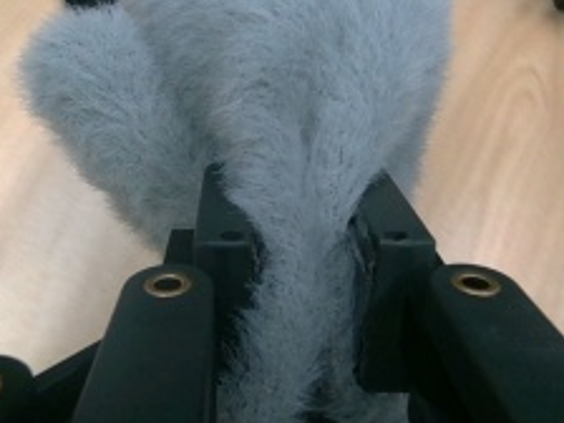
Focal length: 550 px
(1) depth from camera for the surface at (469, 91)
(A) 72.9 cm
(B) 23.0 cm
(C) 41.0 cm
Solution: (B)
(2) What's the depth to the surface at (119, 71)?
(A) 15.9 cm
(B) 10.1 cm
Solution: (B)
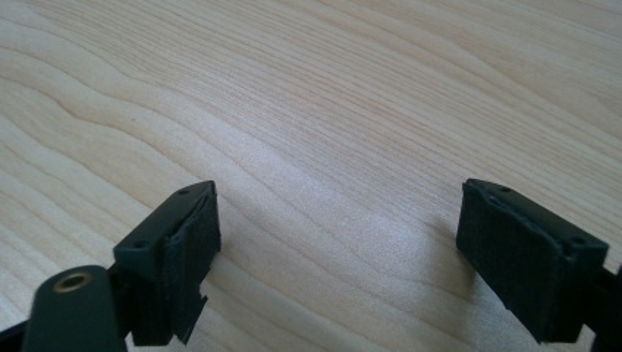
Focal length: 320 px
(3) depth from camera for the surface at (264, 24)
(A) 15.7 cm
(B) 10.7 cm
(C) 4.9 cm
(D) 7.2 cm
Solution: (A)
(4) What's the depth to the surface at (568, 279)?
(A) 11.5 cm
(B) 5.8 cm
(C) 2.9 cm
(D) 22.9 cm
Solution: (B)
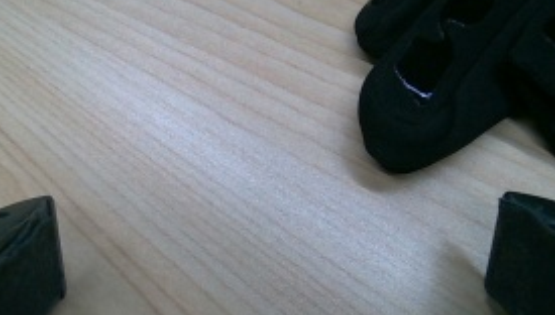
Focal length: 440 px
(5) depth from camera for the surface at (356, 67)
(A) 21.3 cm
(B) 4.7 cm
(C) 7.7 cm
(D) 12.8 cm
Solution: (D)
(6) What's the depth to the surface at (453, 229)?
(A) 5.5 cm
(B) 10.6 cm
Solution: (B)
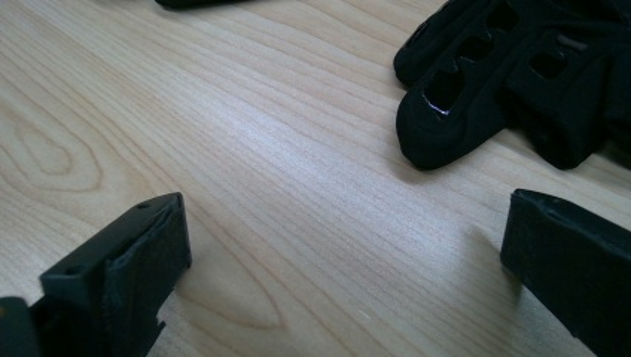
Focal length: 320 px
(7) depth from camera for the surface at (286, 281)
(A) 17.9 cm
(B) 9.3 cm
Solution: (B)
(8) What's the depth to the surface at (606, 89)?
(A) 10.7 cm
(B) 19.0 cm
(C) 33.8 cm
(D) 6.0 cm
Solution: (A)
